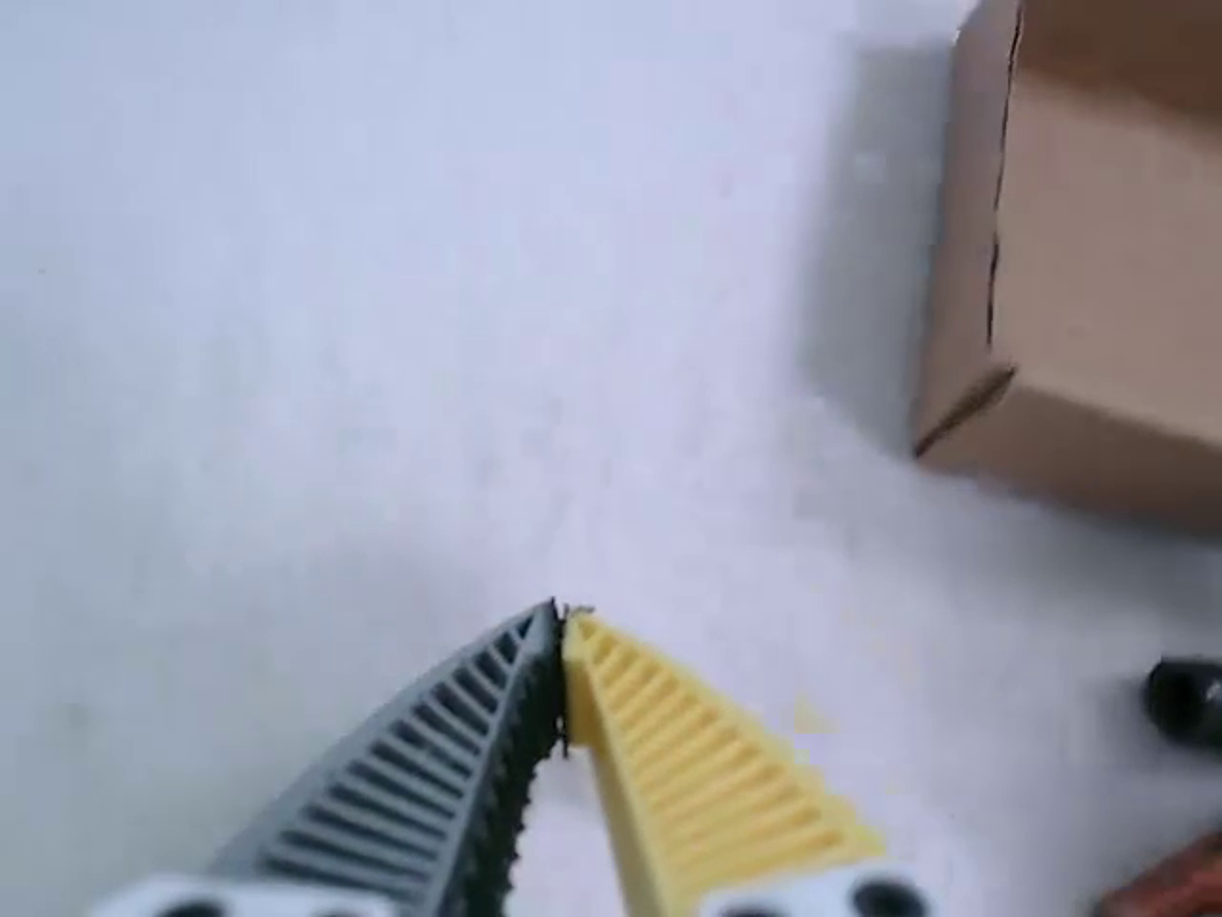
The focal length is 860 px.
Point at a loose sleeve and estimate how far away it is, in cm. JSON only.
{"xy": [1184, 698], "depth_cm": 17.2}
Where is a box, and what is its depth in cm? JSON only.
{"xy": [1070, 251], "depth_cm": 22.2}
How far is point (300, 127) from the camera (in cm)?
21.2
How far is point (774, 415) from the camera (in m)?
0.196
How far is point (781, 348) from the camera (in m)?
0.203
